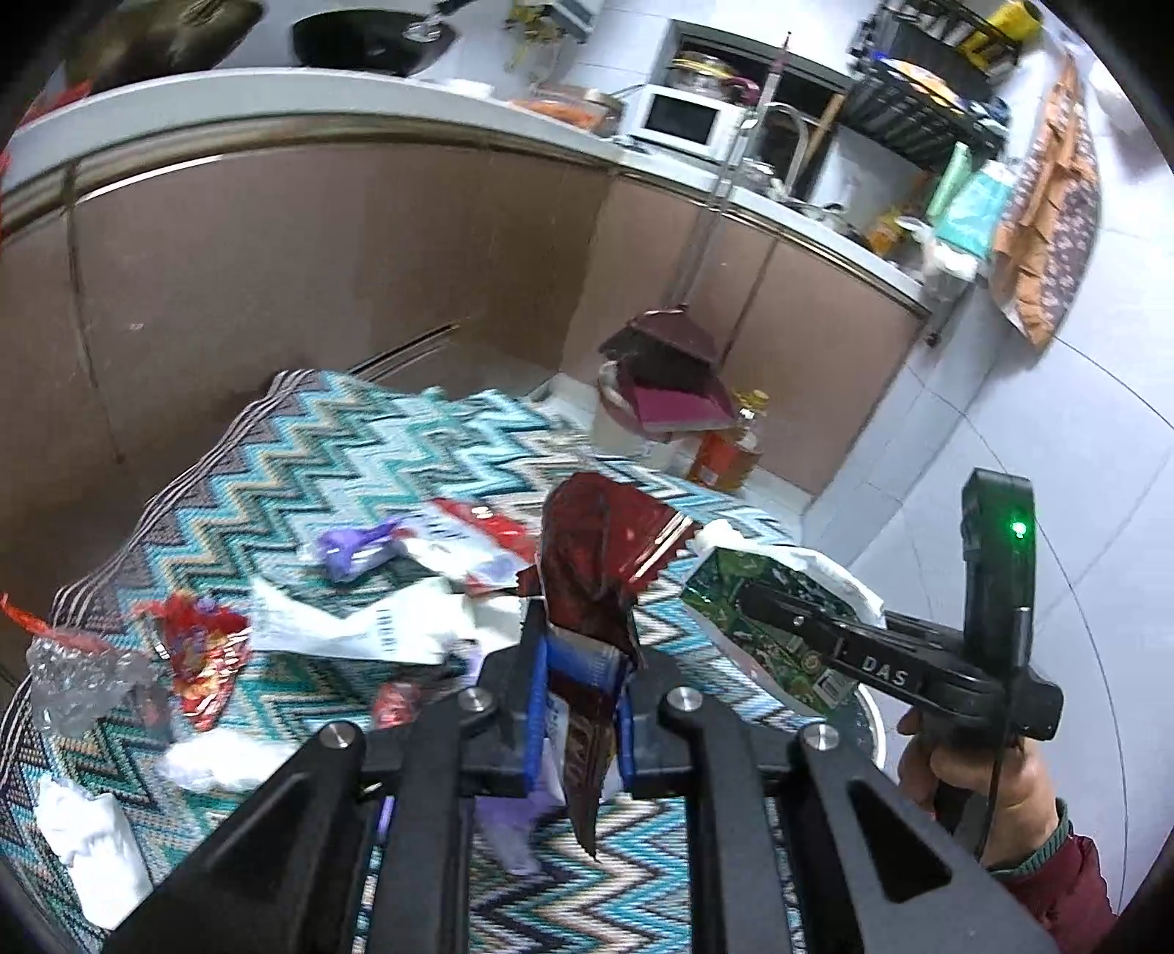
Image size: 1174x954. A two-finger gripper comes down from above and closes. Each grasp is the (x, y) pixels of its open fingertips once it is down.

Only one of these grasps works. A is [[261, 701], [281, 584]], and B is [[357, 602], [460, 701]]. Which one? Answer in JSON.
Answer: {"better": "B", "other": "off_balance"}

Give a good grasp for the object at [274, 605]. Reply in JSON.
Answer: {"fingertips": [[377, 710], [384, 586]]}

